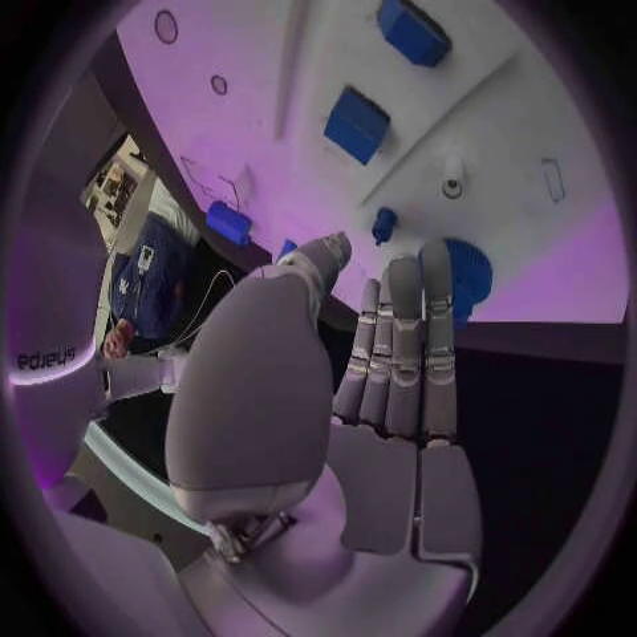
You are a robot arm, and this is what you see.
| the spot at pixel (385,212)-the spot at pixel (467,205) closer to camera | The spot at pixel (467,205) |
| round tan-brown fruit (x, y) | Can't see any round tan-brown fruit |
| the small blue peg @ (382,223) z-depth | 11 centimetres |
